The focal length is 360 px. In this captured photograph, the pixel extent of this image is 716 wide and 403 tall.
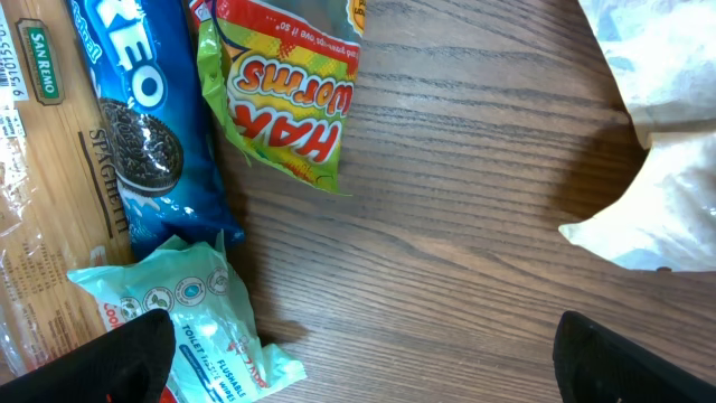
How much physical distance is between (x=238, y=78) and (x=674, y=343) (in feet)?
1.142

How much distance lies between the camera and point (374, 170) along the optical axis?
214 millimetres

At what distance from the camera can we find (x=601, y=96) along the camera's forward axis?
0.692 ft

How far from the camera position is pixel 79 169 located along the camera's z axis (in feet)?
0.565

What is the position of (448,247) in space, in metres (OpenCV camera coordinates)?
(0.056, 0.029, 0.233)

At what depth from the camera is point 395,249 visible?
230mm

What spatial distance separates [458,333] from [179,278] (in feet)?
0.600

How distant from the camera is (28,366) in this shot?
6.72 inches

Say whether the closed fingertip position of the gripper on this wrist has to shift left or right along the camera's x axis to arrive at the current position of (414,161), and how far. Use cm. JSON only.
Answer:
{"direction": "right", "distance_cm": 3.3}

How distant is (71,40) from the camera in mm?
160

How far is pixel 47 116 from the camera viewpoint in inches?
6.21

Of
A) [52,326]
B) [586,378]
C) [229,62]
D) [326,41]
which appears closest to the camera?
[586,378]

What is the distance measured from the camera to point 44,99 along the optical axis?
155 mm

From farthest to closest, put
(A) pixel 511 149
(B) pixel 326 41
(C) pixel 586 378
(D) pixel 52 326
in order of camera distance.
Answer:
(A) pixel 511 149 → (D) pixel 52 326 → (B) pixel 326 41 → (C) pixel 586 378

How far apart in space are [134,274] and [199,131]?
7.7 centimetres

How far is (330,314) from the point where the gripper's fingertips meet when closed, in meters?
0.153

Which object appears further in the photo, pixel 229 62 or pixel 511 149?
pixel 511 149

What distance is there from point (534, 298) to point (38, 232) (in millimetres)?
286

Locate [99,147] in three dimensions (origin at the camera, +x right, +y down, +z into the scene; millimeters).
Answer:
(-128, -27, 176)

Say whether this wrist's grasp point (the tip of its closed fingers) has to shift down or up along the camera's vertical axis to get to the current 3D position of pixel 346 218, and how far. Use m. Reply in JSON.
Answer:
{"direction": "up", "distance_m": 0.024}

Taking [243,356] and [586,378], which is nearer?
[586,378]

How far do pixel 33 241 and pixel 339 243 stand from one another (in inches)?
5.91

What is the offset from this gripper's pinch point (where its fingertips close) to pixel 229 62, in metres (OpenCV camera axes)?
(-0.045, -0.083, 0.032)

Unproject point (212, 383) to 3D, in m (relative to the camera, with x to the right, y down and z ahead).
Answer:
(-0.081, 0.099, 0.197)

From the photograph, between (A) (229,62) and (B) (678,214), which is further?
(B) (678,214)

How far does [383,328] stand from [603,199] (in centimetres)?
16.6

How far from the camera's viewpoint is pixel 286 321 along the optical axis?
0.241 metres
